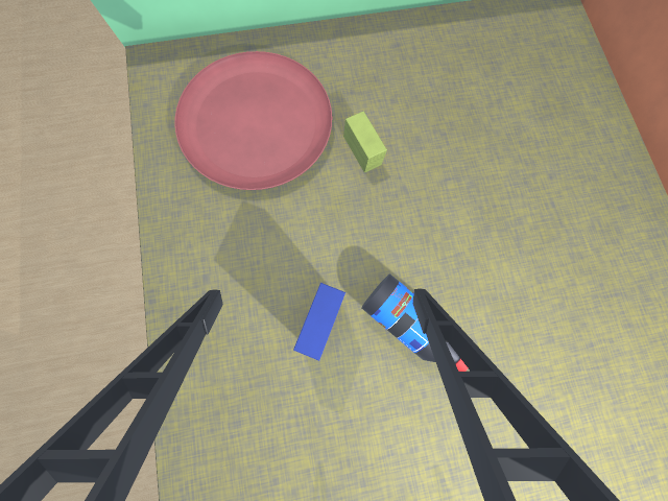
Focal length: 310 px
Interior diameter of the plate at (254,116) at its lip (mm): 231
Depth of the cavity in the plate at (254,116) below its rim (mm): 14
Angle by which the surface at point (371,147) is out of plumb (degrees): 89
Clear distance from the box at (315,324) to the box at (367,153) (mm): 191
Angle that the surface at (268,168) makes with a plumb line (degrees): 90
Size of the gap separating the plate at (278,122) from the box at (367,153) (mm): 19
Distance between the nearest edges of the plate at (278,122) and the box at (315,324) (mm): 161
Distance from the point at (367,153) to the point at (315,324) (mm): 248
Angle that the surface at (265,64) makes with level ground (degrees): 23
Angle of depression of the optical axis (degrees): 78
